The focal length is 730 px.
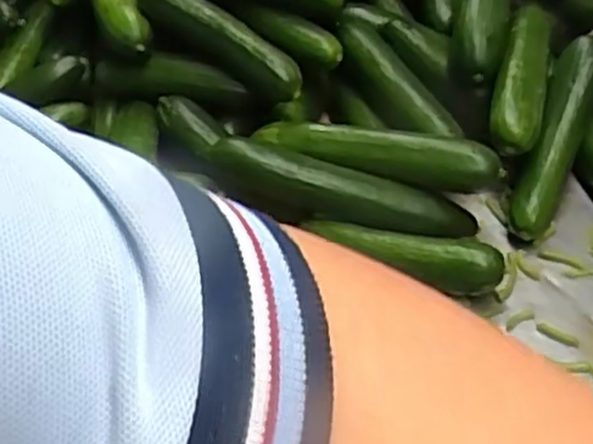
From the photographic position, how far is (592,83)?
459 millimetres

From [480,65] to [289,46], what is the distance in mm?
123

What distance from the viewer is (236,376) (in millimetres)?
114

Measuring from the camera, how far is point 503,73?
0.451 metres

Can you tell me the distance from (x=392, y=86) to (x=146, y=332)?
383mm

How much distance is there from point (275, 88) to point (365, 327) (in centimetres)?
34.9

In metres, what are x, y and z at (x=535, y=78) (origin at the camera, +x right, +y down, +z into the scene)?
(0.146, -0.088, 0.450)

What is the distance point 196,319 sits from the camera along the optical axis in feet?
0.371

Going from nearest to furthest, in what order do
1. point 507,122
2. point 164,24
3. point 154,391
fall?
point 154,391 → point 507,122 → point 164,24

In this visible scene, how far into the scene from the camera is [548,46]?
0.467 metres

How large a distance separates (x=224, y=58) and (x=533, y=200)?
213 mm

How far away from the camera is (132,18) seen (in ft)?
1.558

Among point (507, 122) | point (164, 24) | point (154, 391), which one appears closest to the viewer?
point (154, 391)

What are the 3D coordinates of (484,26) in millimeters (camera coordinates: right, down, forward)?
(117, -123, 458)

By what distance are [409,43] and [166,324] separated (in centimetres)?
40.9

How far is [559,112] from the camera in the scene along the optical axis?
451 millimetres

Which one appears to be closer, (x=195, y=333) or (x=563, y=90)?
(x=195, y=333)

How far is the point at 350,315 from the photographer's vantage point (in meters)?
0.128

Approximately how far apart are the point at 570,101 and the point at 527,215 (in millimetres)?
83

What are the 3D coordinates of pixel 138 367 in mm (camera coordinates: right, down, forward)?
(-23, 21, 108)

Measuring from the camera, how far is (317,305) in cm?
12.6

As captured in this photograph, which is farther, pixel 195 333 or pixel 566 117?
pixel 566 117

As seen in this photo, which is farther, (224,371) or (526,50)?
(526,50)
